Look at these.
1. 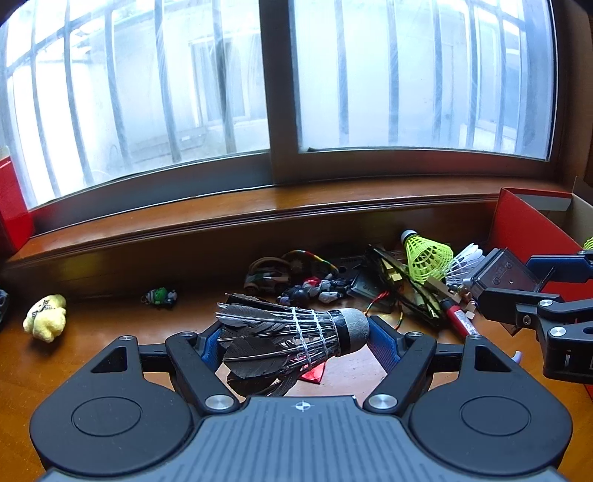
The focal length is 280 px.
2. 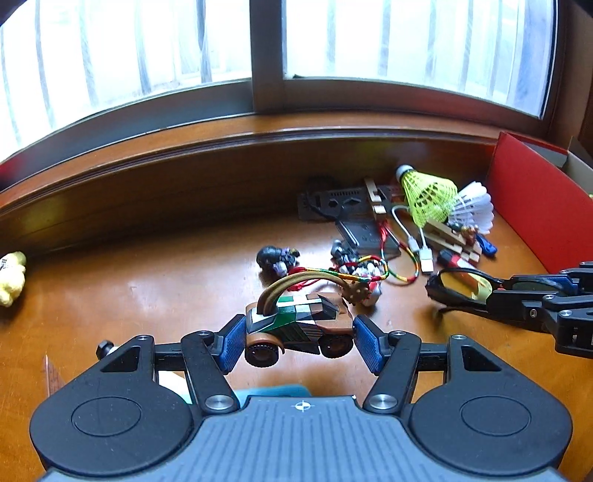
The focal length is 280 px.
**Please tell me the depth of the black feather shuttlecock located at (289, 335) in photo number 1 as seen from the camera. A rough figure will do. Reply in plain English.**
The black feather shuttlecock located at (289, 335) in photo number 1 sits about 12 cm away.

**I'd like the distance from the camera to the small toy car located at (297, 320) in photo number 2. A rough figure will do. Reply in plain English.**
Roughly 13 cm.

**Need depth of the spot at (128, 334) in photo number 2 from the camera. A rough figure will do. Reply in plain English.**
20 cm.

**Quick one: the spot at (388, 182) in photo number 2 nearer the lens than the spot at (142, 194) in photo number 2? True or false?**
False

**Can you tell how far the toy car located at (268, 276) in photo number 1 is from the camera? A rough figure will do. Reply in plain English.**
The depth is 35 cm.

